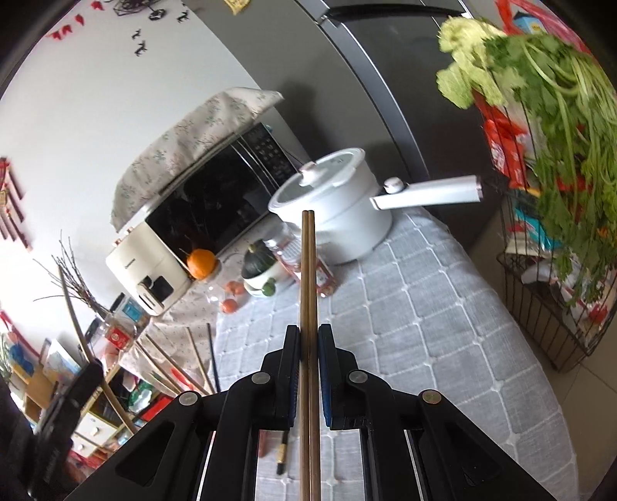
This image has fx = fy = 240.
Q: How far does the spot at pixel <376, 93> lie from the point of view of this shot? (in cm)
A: about 40.7 cm
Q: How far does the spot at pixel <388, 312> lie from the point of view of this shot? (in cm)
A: about 36.0 cm
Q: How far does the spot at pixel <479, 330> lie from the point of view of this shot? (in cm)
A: about 24.4 cm
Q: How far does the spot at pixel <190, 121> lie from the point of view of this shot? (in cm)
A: about 48.5 cm
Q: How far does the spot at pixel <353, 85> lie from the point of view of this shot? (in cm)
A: about 43.3 cm
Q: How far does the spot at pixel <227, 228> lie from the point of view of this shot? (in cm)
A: about 66.7 cm
